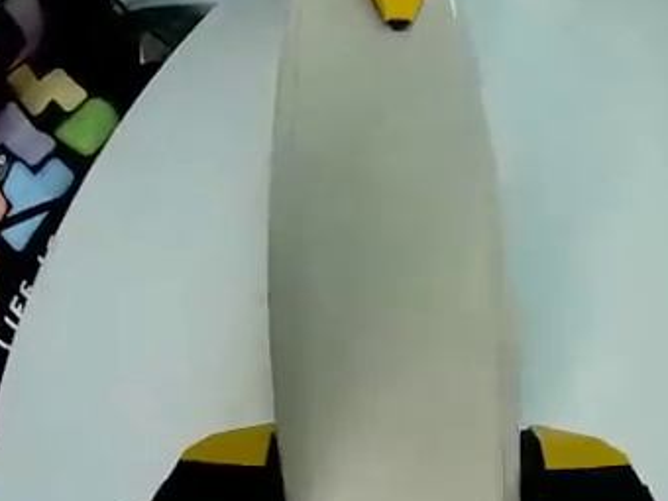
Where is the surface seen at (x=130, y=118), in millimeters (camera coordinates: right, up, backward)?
(-110, 67, -194)

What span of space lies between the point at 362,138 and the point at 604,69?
177mm

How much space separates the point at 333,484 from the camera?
8.2 cm

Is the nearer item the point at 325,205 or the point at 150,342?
the point at 325,205

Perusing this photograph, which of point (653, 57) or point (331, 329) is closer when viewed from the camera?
point (331, 329)

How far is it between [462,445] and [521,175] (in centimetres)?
11.5

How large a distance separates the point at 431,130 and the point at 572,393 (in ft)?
0.326

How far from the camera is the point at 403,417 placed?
85mm

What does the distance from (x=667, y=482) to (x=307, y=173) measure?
6.38 inches

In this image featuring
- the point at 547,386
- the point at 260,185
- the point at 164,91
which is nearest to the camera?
the point at 547,386

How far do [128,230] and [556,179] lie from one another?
0.600ft

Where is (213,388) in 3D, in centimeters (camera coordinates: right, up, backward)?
(-4.3, -4.7, -13.4)

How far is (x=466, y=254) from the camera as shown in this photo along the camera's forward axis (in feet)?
0.307

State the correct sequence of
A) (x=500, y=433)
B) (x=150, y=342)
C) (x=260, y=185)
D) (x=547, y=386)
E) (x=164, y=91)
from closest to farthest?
1. (x=500, y=433)
2. (x=547, y=386)
3. (x=150, y=342)
4. (x=260, y=185)
5. (x=164, y=91)

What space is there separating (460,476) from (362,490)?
2.2cm

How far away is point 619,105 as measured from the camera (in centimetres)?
16.7

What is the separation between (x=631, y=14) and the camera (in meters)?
0.203

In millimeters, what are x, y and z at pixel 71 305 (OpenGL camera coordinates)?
(-115, -24, -153)

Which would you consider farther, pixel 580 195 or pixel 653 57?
pixel 653 57

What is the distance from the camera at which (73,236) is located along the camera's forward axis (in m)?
0.168

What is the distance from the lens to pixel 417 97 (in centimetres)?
10.2

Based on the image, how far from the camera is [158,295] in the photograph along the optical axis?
150 mm

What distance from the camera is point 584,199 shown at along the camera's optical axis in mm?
147
